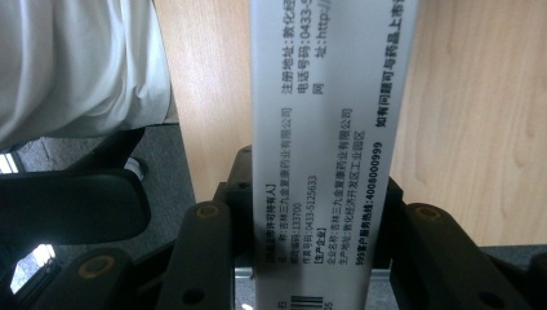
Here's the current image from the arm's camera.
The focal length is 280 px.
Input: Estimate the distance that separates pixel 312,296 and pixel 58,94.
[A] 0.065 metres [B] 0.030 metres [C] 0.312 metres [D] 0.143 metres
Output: [C] 0.312 metres
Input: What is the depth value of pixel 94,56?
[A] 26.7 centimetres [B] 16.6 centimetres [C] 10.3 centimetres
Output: [A] 26.7 centimetres
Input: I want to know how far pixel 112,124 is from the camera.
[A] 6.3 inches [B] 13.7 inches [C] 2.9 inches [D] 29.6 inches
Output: [B] 13.7 inches
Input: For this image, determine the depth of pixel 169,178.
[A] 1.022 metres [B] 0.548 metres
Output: [A] 1.022 metres
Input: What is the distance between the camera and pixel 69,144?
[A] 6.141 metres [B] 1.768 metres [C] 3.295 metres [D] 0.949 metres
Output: [D] 0.949 metres
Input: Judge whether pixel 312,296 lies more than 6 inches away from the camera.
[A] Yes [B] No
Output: [B] No
